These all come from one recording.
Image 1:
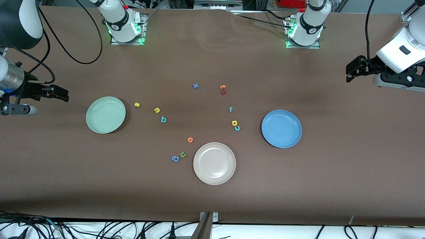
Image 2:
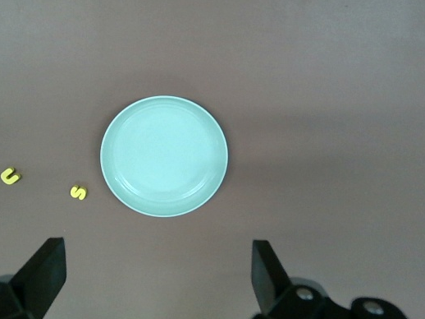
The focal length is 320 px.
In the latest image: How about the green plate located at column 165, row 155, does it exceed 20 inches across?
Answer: No.
